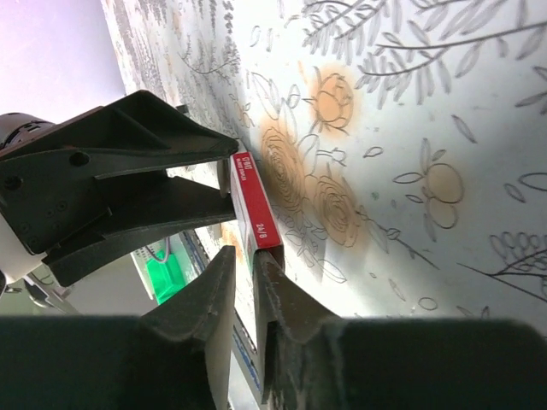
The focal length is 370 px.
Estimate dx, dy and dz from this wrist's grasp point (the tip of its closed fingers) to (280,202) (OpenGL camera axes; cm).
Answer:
(1.5, 2.1, -3.2)

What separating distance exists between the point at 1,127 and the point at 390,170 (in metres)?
0.269

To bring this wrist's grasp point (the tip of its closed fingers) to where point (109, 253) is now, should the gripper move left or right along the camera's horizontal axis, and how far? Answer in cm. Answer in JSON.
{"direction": "left", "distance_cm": 8.6}

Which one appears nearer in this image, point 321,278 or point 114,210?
point 321,278

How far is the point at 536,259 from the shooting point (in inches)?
2.89

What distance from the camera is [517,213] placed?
7.4cm

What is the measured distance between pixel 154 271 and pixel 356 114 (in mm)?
998

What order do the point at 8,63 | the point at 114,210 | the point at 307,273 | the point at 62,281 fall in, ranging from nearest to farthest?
the point at 307,273, the point at 62,281, the point at 114,210, the point at 8,63

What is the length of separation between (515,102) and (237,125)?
15.0 cm

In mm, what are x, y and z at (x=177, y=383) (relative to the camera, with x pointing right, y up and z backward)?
(-14, -25, -51)

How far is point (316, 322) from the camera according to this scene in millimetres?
75

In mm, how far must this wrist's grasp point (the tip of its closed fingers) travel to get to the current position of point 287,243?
45

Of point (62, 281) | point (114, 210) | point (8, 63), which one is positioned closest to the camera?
point (62, 281)

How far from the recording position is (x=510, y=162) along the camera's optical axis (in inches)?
2.83

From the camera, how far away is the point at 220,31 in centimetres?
18.1

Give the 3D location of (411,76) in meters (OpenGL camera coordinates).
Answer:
(0.031, 0.029, -0.086)

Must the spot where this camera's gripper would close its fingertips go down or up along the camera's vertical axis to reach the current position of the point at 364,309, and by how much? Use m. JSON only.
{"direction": "down", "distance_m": 0.019}

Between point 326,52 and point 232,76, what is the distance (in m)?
0.086

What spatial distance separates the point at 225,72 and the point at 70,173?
0.096 m

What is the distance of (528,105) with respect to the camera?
2.59 inches

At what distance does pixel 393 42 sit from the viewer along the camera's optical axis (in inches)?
3.44

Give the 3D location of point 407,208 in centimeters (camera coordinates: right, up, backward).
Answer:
(3.5, -0.1, -10.1)

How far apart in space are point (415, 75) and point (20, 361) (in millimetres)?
87

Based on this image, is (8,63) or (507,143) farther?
(8,63)

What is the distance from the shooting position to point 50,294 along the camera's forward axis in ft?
2.738

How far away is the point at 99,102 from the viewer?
82.8cm
